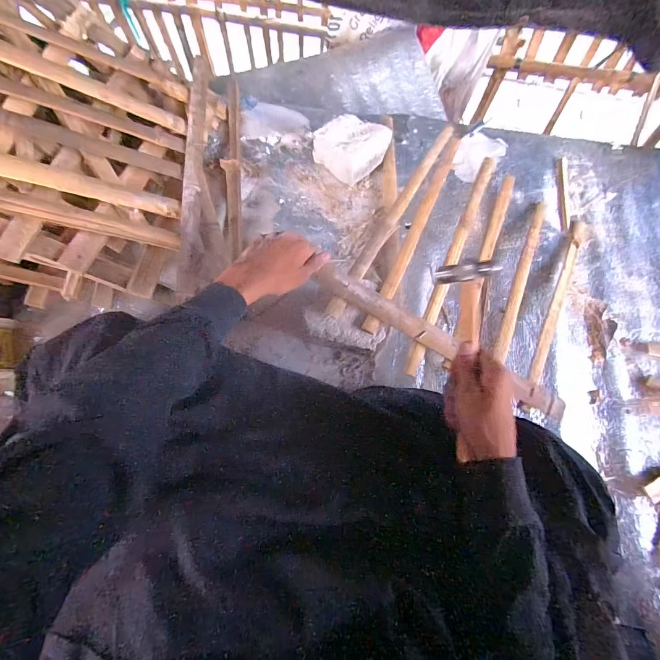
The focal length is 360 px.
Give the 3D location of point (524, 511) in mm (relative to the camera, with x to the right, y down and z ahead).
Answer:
(205, 191, 381)

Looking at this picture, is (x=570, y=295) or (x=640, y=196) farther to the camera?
(x=640, y=196)

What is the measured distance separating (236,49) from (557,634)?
6.076 ft

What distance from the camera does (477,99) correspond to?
1369mm

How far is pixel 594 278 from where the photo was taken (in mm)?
715

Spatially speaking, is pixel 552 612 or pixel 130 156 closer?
pixel 552 612

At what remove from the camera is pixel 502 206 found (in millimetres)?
717

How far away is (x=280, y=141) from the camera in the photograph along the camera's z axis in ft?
2.658

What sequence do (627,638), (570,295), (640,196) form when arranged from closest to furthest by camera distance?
1. (627,638)
2. (570,295)
3. (640,196)

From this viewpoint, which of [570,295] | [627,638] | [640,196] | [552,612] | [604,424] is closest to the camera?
[552,612]

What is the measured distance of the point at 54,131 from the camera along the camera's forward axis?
587 millimetres

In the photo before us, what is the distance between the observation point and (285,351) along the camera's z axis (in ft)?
2.150

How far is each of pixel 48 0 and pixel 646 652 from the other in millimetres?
1361

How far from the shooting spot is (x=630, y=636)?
0.481 m

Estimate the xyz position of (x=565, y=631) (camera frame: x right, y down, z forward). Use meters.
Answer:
(0.229, 0.294, 0.353)

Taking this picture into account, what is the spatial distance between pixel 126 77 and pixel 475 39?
1008mm

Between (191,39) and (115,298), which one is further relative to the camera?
(191,39)

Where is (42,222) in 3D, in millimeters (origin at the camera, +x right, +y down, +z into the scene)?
(-434, -163, 549)

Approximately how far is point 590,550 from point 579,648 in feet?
0.288

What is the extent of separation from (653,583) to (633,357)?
34.9cm

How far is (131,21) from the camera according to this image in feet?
4.609

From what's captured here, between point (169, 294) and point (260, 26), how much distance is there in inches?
50.18

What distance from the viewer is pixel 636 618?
49.1cm
